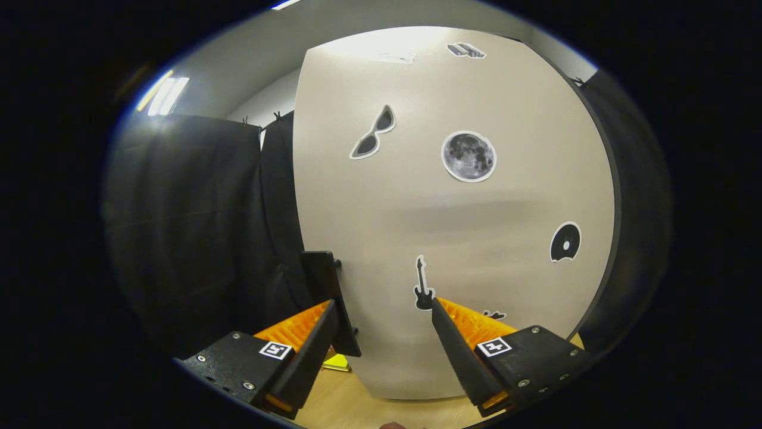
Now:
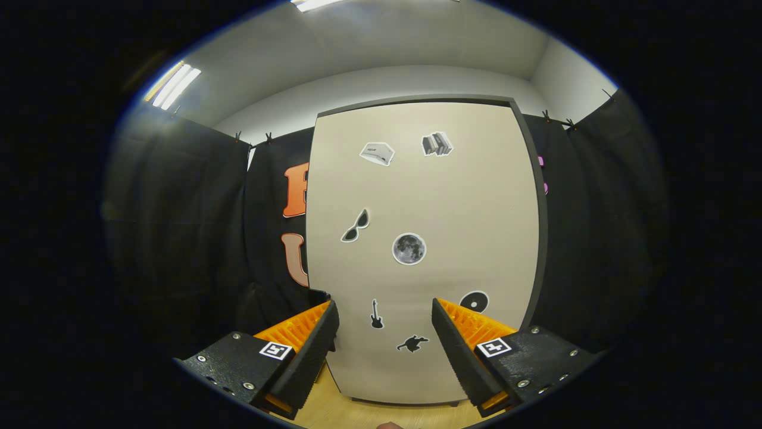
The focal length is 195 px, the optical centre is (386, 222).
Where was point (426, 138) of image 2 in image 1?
[451, 45]
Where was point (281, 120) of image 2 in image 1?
[290, 101]
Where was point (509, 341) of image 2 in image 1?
on the gripper
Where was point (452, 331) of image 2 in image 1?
on the gripper
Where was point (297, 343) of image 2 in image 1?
on the gripper
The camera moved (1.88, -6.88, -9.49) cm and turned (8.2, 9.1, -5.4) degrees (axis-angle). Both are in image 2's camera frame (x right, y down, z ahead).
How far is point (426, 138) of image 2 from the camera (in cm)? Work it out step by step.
Same point in image 1: (451, 45)
Lens distortion: too large to triangulate
Depth ≈ 27.2 cm
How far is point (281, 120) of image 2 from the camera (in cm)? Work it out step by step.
Same point in image 1: (290, 101)
Lens distortion: too large to triangulate
Depth ≈ 149.0 cm
